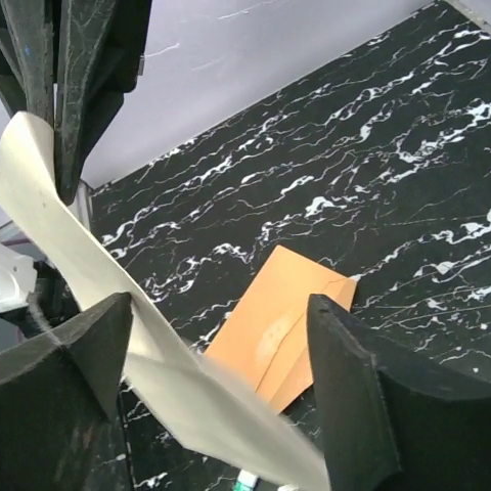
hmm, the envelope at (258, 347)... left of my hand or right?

Right, that's it.

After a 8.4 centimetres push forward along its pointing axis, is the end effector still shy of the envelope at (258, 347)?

Yes.

